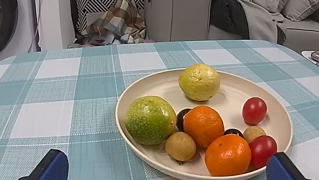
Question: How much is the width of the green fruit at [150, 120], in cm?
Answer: 4.9 cm

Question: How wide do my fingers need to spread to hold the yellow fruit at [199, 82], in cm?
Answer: 5.0 cm

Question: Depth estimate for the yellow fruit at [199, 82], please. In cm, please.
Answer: 28.6 cm

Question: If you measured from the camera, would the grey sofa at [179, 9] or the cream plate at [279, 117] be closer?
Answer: the cream plate

